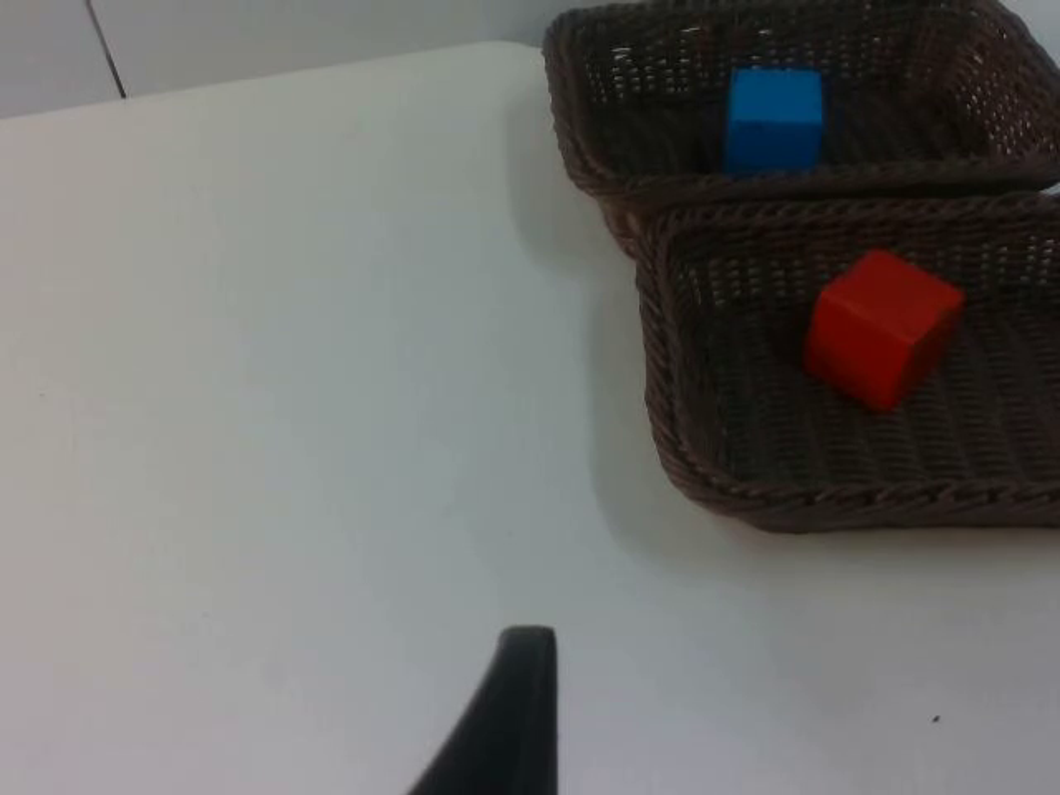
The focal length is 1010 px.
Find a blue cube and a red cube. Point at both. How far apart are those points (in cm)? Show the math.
Blue cube: pixel (772, 118), depth ≈ 56.0 cm
Red cube: pixel (881, 327), depth ≈ 46.1 cm
Gap across the image ≈ 12.6 cm
Depth gap = 56.0 − 46.1 = 9.9 cm
Total distance = √(gap across the image² + depth gap²) = √(12.6² + 9.9²) = 16.0 cm
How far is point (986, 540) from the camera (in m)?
0.462
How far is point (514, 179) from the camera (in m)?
0.642
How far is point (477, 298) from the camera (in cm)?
57.2
